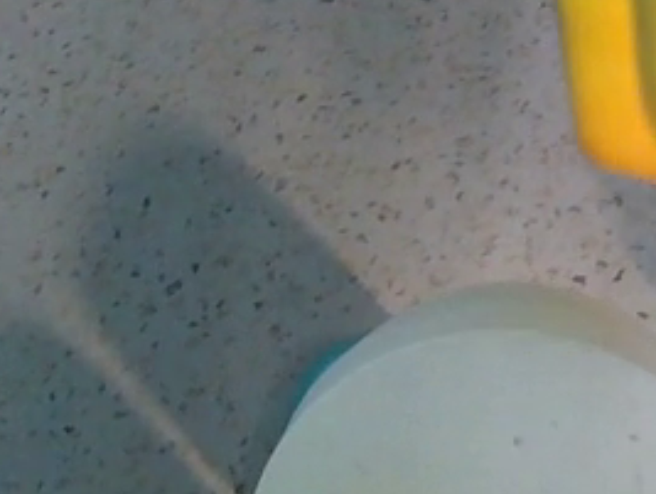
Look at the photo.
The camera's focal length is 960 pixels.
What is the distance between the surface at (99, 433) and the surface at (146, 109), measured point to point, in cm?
9.6 centimeters
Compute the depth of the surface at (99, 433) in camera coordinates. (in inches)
10.3 inches
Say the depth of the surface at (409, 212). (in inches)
10.2 inches
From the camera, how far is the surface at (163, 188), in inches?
11.2 inches
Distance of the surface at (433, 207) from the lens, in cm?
25.7 centimeters
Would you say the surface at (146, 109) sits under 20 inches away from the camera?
yes
